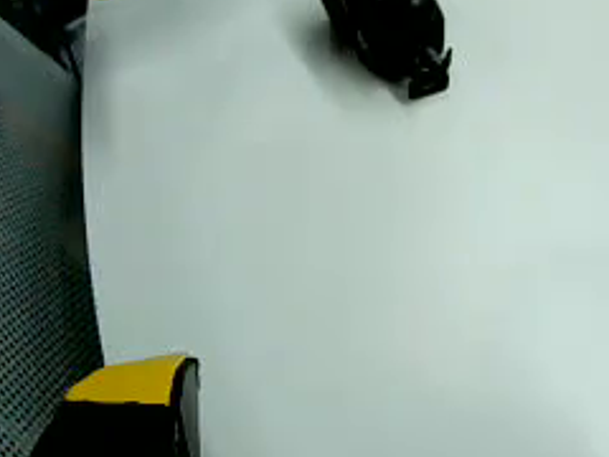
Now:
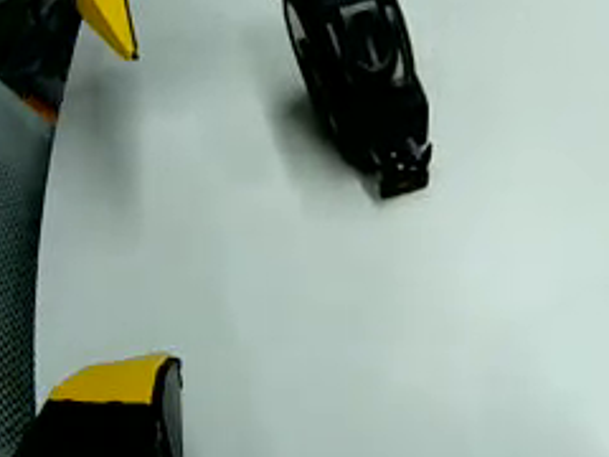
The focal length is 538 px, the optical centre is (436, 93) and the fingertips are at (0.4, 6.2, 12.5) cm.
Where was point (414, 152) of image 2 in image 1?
[434, 58]
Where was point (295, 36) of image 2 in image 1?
out of view
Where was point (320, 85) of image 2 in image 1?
[347, 8]
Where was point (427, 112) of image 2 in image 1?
[443, 25]
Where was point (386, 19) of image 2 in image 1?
out of view
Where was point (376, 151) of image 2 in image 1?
[403, 58]
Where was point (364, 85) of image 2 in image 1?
[391, 0]
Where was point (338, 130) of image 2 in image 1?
[366, 45]
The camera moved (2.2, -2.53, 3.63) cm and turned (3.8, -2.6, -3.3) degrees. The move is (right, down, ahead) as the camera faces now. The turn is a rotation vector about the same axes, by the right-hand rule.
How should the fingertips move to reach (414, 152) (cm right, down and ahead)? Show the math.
Match in image 1: (434, 58)
Lens distortion: small
With the camera's turn undone = (434, 58) rotated by (-3.8, 2.6, 3.3) degrees = (459, 94)
Disparity in y = 94 - 152 = -58 px
Pixels from centre = 94 - 93 = 1 px
Depth = (focal length * move down - pixels from centre * move ahead) / disparity = (538 * (-2.53) - 1 * 3.63) / (-58) = (-1361.14 - 3.63) / (-58) = -1364.77 / (-58) = 23.5 cm
Right of the camera = (x - centre x) * depth / focal length = (414 - 436) * 23.5 / 538 = -1.0 cm
Down from the camera = (y - centre y) * depth / focal length = (152 - 93) * 23.5 / 538 = 2.6 cm
From the fingertips = (right, down, depth) - fingertips = (-1.0, 2.6, 23.5) - (0.4, 6.2, 12.5) = (-1.4, -3.6, 11.0) cm
Would closing now pinch that exact spot? no
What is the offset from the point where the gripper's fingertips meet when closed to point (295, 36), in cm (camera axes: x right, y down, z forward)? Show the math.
Match in image 1: out of view, so can't triangulate
Depth by eye ≈ 26.7 cm
Right of the camera ≈ -7.2 cm
Down from the camera ≈ -2.9 cm
From the fingertips = (right, down, depth) - fingertips = (-7.2, -2.9, 26.7) - (0.4, 6.2, 12.5) = (-7.6, -9.1, 14.2) cm
Would closing now pinch that exact spot? no
